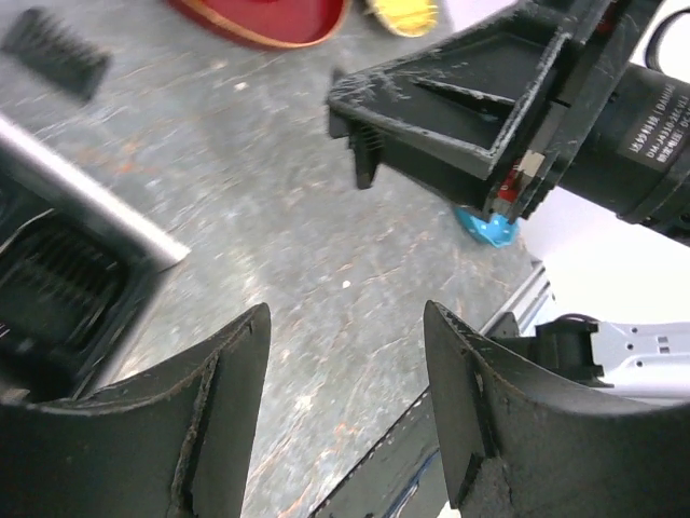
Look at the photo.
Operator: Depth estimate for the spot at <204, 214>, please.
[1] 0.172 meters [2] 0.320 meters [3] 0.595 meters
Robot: [2] 0.320 meters
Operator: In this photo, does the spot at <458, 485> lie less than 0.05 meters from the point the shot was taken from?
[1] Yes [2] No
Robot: [2] No
